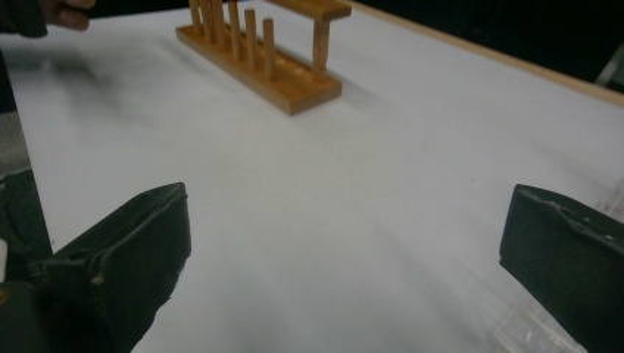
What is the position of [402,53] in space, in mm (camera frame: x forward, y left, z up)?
(425, -122, 164)

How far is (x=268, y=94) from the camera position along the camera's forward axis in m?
0.31

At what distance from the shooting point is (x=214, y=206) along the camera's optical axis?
210 mm

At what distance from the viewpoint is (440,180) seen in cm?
24.0

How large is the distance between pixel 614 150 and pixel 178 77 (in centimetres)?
42.3

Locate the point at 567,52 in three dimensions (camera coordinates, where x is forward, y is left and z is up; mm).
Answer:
(1760, -1425, 693)

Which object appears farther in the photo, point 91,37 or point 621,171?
point 91,37

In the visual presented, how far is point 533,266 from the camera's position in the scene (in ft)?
0.25

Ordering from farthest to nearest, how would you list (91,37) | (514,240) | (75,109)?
(91,37), (75,109), (514,240)

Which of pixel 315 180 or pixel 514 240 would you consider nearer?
pixel 514 240

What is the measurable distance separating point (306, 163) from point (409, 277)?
11.2cm

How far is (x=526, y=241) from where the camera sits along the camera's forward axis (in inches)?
3.09

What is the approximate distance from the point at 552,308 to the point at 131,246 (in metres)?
0.09

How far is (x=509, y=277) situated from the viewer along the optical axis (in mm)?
180

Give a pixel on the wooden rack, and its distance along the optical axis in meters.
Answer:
(273, 52), 0.295 meters

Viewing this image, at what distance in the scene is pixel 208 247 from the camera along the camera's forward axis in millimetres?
186

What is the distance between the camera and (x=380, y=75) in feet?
1.22

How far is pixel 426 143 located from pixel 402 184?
6.1cm
